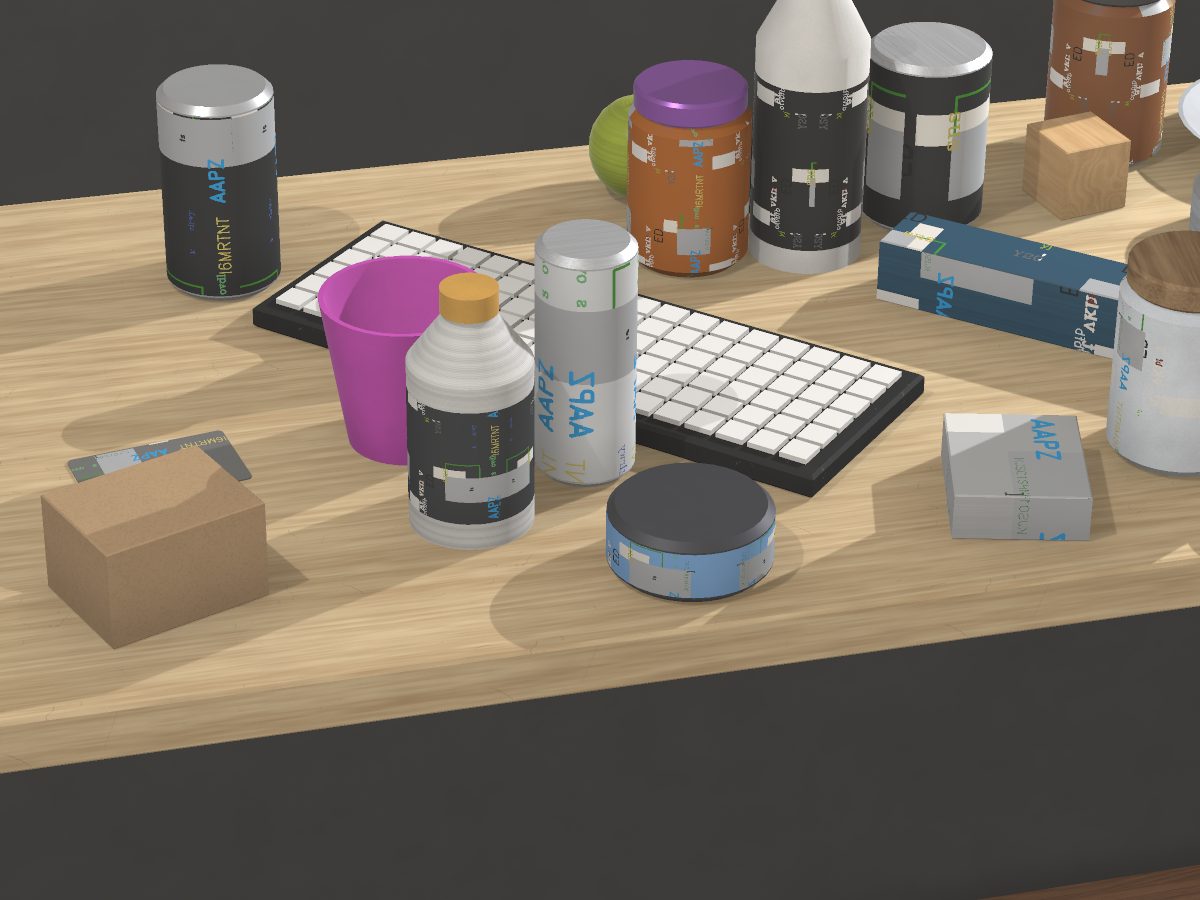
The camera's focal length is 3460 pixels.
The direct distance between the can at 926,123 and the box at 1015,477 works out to 0.33 metres.
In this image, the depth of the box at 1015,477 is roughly 1.77 metres.
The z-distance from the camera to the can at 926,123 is 2.02 metres.
